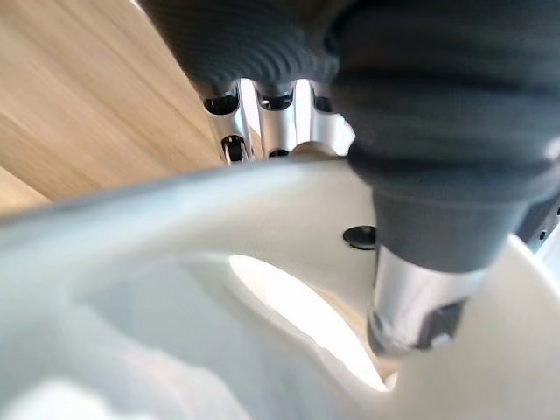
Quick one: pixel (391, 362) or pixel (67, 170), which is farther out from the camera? Pixel (391, 362).
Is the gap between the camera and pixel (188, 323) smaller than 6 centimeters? Nope.
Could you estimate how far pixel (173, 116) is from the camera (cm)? About 10.5 centimeters.
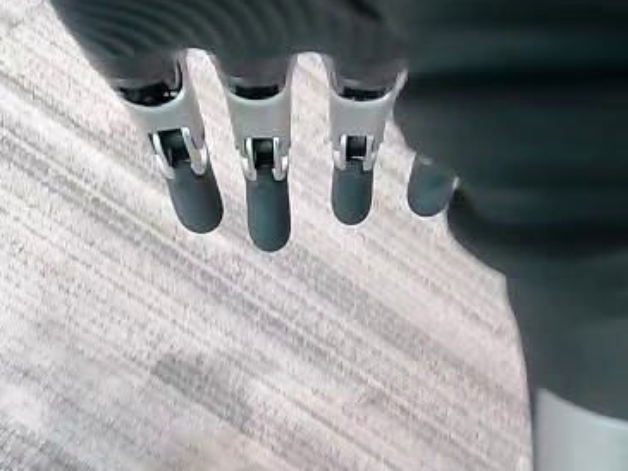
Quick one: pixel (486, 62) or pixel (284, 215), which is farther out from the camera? Pixel (284, 215).
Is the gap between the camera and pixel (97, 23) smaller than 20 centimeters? Yep.
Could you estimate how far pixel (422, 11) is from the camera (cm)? About 5.5 centimeters.
